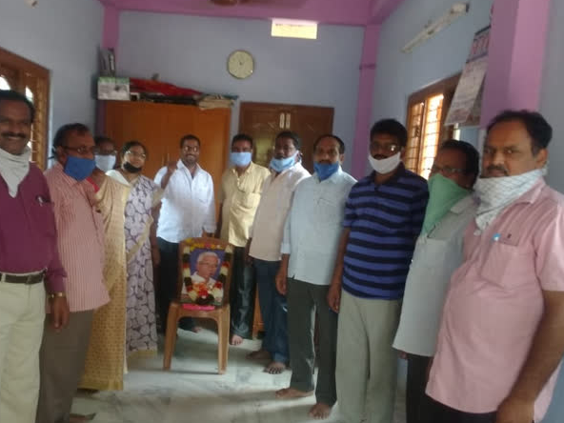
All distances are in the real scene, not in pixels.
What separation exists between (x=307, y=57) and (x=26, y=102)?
12.0 feet

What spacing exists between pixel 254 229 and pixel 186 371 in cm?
100

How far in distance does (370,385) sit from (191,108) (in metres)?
3.21

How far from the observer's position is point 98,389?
106 inches

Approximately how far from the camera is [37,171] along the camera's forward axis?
6.06 feet

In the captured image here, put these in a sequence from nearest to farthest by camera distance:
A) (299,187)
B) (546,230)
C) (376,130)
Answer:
(546,230), (376,130), (299,187)

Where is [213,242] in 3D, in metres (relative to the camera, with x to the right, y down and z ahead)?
(-0.44, 0.20, 3.20)

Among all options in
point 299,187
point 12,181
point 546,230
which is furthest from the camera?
point 299,187

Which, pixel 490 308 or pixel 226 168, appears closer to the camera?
pixel 490 308

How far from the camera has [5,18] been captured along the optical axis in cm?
292

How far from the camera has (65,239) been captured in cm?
203

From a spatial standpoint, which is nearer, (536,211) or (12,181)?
(536,211)

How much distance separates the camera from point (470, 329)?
143cm

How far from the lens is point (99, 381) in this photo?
105 inches

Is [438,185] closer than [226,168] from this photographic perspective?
Yes

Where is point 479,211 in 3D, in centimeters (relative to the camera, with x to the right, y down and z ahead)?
(59, 0, 152)

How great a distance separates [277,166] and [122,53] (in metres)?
2.68

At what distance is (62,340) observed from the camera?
2117 mm

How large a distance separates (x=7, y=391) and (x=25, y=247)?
1.89ft

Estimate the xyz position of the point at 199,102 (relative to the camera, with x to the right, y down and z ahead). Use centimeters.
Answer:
(-78, -102, 463)

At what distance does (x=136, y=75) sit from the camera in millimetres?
4879

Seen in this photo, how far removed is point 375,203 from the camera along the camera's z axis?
2.16 meters

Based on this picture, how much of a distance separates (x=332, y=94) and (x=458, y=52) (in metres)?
2.19
